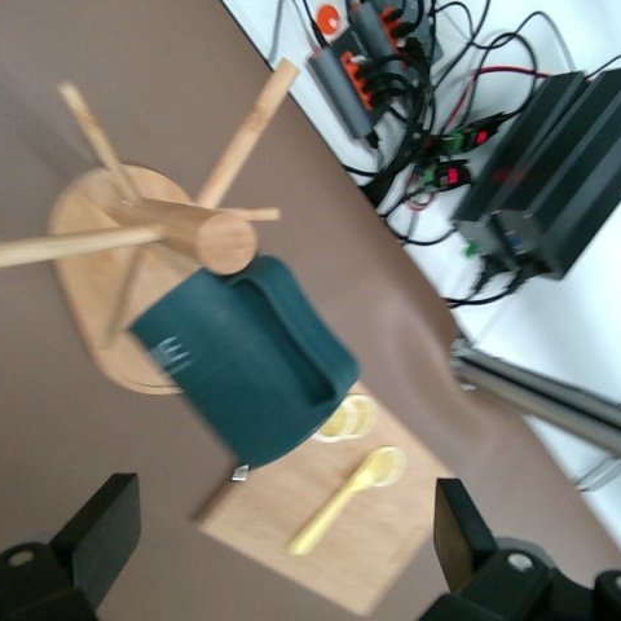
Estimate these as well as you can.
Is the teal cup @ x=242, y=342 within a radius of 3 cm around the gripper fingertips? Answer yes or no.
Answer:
No.
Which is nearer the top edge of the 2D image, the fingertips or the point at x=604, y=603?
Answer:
The fingertips.
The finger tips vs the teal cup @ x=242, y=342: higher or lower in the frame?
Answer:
Lower.
